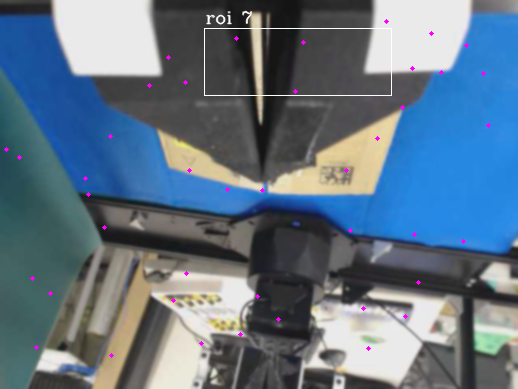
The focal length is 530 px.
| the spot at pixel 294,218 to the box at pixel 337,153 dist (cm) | 33.0 |
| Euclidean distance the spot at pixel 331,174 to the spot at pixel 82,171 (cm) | 46.8 |
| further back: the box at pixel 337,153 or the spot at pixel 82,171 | spot at pixel 82,171 |
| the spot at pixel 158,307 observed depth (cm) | 273.4 |
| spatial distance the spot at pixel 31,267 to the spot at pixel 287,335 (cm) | 38.3 |
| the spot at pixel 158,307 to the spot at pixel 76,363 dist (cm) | 47.7 |
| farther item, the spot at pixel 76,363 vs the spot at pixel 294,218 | spot at pixel 76,363 |
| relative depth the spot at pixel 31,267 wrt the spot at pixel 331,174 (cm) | 28.2 |
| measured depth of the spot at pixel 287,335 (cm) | 70.0 |
